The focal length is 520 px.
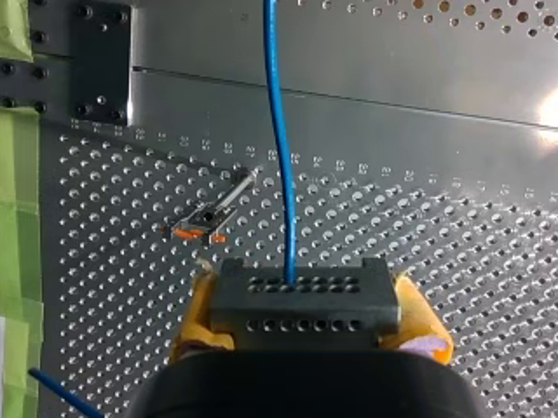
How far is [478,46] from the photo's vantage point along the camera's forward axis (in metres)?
0.413

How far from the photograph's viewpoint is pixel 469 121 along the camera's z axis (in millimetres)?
429

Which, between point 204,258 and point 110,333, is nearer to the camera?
point 204,258

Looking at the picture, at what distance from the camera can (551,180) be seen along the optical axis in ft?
1.415

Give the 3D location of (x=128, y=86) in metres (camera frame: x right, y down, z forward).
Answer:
(-0.129, -0.105, 0.460)

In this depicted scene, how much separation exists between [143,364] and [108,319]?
0.194 ft

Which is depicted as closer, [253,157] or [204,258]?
[253,157]

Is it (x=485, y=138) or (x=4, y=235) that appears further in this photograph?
(x=4, y=235)

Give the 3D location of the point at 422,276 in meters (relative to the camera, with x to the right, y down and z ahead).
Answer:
(0.130, 0.061, 0.470)

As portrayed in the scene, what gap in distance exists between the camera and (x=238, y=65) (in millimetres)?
445

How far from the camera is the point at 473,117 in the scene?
1.408ft

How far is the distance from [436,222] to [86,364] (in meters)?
0.382

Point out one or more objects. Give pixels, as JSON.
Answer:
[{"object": "black connector", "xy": [304, 300]}, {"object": "bright blue cable", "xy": [279, 131]}]

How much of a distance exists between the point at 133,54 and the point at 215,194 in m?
0.136

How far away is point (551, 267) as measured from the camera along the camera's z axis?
45.1 cm

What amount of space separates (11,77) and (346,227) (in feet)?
1.068

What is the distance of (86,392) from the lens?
22.02 inches

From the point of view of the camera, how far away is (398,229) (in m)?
0.463
